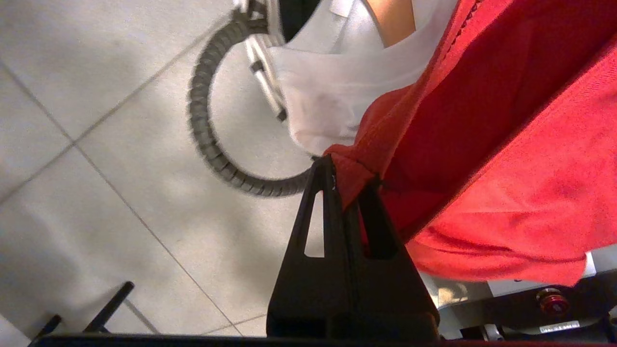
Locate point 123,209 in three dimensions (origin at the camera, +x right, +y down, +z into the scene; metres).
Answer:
(-0.415, 0.073, 0.707)

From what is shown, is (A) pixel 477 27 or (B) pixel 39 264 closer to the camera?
(A) pixel 477 27

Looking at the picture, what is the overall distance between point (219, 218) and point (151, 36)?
0.36 metres

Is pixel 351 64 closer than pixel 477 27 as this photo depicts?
No

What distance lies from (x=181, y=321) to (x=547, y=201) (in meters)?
0.90

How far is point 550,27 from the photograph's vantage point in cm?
14.3

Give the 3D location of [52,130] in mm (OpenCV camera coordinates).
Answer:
(-524, -98, 643)

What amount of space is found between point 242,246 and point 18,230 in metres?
0.60

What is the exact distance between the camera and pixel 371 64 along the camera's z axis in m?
0.19

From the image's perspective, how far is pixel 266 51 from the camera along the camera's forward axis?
20.6cm

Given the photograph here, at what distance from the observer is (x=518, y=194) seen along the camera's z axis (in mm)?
173

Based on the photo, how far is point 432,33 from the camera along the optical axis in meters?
0.18

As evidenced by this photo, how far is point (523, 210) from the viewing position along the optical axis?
0.597 ft

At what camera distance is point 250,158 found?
59.7 cm

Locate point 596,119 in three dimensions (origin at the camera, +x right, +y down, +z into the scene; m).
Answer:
(0.145, -0.029, 0.154)

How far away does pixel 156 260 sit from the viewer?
2.463 ft

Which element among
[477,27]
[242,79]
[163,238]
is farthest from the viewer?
[163,238]

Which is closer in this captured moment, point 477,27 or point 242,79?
point 477,27

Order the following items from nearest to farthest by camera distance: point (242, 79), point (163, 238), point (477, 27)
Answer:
point (477, 27) < point (242, 79) < point (163, 238)

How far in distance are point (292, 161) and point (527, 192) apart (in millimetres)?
442

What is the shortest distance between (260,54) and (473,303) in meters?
0.36

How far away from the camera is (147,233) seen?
28.32 inches

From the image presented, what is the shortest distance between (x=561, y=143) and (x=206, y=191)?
59.3cm
